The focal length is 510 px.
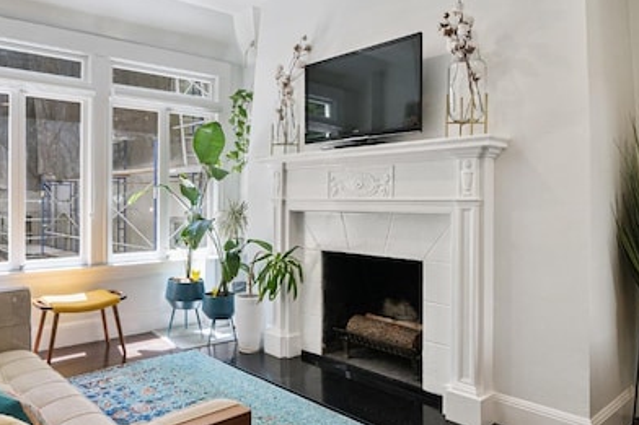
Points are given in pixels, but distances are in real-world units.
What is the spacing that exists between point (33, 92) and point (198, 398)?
9.01 ft

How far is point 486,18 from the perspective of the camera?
2.89m

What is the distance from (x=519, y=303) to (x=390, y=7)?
192 centimetres

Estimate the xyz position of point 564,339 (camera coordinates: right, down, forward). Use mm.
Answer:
(1161, 611, 2643)

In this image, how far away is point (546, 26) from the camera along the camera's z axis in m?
2.68

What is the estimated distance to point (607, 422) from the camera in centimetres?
271

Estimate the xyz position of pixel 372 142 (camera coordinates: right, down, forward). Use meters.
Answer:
(0.32, -0.45, 3.35)

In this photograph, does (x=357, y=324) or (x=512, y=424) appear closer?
(x=512, y=424)

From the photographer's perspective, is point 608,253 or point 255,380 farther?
point 255,380

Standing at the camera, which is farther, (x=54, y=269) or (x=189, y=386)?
(x=54, y=269)

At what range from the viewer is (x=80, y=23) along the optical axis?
4.05m

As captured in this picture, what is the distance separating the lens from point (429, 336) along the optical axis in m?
3.12

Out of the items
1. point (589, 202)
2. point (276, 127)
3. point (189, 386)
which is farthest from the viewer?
point (276, 127)

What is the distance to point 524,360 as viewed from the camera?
277 cm

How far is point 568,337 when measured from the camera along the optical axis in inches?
104

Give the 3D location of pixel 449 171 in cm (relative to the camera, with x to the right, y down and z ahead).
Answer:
(69, -22, 290)

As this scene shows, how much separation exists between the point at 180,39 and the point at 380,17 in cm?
223

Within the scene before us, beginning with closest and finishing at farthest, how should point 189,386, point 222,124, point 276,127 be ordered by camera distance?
point 189,386, point 276,127, point 222,124

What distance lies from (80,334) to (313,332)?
1.92 metres

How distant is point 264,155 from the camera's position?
4.04m

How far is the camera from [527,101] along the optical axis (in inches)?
108

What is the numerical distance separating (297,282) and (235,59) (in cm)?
260

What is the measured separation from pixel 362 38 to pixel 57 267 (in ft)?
9.73
